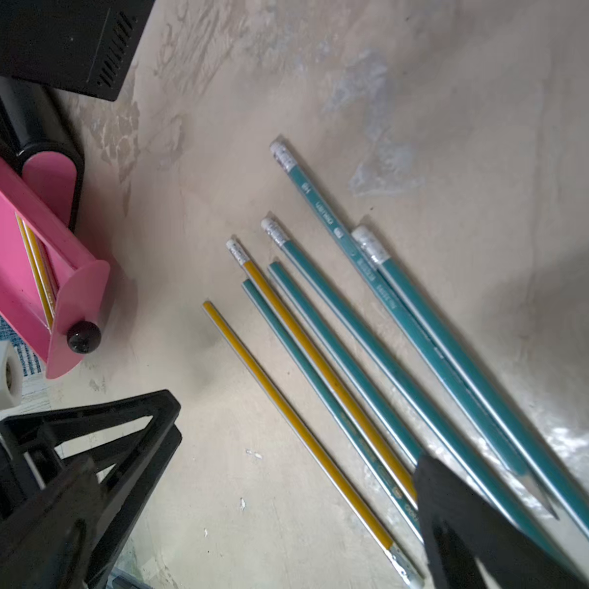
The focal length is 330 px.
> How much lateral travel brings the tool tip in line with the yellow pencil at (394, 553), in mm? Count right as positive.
68
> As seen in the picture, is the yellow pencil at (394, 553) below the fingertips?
yes
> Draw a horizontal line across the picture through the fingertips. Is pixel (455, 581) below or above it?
below
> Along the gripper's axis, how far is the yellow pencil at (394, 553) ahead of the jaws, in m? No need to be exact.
0.03
